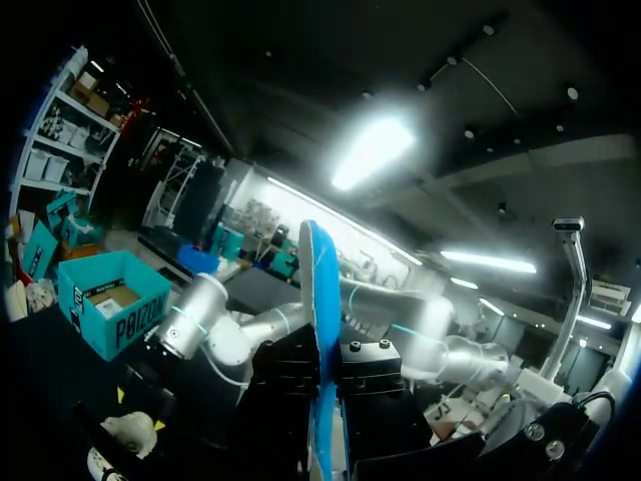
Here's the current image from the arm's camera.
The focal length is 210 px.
The camera sees the point at (x=147, y=247) at a depth of 1.2 metres.
Of the point at (x=286, y=261) and the point at (x=414, y=121), the one in front from the camera's view is the point at (x=414, y=121).
Looking at the point at (x=427, y=145) and the point at (x=487, y=206), the camera sits closer to the point at (x=427, y=145).
In camera coordinates, the point at (x=459, y=169) has a depth of 2.3 metres.
The direct distance between the point at (x=147, y=247) and the point at (x=286, y=261) works out to 2.1 metres.
The estimated depth of the point at (x=502, y=185) from the camera is 2.3 metres.
